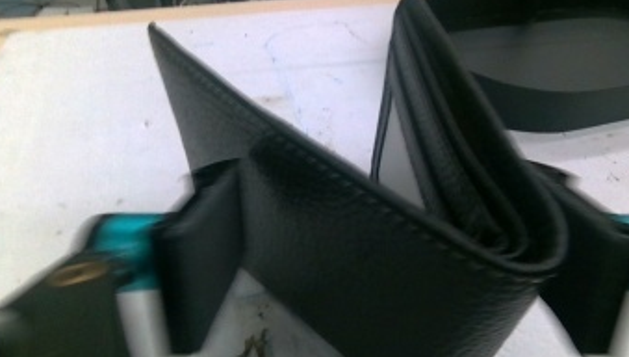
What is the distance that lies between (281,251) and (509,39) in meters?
0.304

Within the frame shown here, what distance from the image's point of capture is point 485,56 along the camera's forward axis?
0.994 ft

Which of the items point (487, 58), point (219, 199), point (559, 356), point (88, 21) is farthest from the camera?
point (88, 21)

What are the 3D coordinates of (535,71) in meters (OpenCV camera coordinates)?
(0.164, -0.080, 0.289)

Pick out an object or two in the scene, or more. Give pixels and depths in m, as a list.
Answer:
- black leather wallet (392, 266): 0.075 m
- black oval tray (594, 99): 0.224 m

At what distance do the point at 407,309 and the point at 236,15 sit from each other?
12.80 inches

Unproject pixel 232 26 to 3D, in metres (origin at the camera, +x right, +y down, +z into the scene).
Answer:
(-0.065, -0.122, 0.330)

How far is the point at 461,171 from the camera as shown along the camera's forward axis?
3.39 inches

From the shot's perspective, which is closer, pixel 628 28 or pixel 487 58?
pixel 487 58

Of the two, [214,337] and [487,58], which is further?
[487,58]

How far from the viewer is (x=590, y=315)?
0.230 feet

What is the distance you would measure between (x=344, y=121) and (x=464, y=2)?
17.4cm

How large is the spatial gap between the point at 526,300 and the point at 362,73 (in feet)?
0.781

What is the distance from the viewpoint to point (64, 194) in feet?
0.663

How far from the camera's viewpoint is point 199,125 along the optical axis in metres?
0.105

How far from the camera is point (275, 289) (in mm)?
137

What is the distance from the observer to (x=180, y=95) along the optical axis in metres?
0.104

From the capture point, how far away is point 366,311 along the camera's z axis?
92mm
